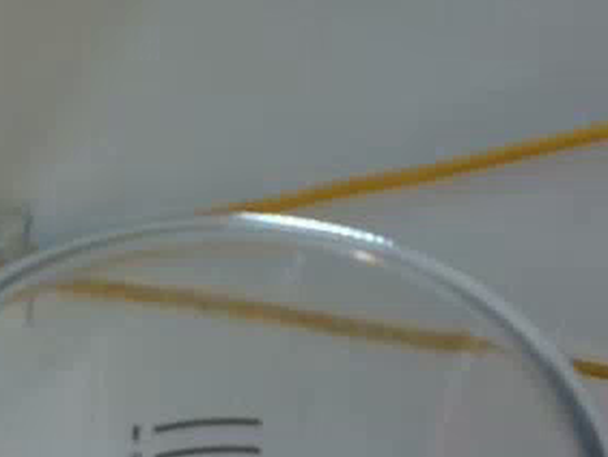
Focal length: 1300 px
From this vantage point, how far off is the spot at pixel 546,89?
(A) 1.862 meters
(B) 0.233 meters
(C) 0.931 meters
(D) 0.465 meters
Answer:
(C) 0.931 meters
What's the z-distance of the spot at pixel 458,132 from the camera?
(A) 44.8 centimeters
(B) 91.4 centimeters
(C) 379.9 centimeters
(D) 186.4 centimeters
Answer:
(B) 91.4 centimeters
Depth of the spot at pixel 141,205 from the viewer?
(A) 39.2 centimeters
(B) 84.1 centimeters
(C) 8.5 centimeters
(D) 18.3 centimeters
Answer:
(B) 84.1 centimeters
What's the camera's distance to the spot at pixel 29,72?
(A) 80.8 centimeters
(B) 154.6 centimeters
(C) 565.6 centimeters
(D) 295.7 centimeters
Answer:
(A) 80.8 centimeters
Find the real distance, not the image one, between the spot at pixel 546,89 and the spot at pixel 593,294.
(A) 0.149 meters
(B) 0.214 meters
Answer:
(A) 0.149 meters
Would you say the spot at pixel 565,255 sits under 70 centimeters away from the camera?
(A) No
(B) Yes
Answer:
(A) No
